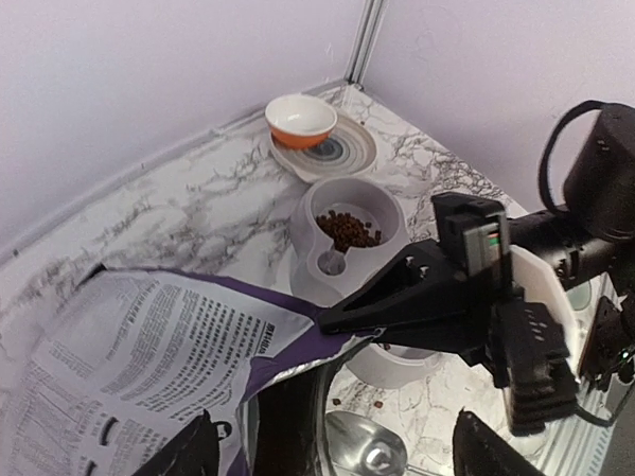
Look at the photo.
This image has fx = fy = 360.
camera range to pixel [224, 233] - 48 centimetres
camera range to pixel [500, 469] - 6 centimetres
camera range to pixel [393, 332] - 17 centimetres
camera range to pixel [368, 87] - 83 centimetres
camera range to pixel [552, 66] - 50 centimetres
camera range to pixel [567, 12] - 43 centimetres
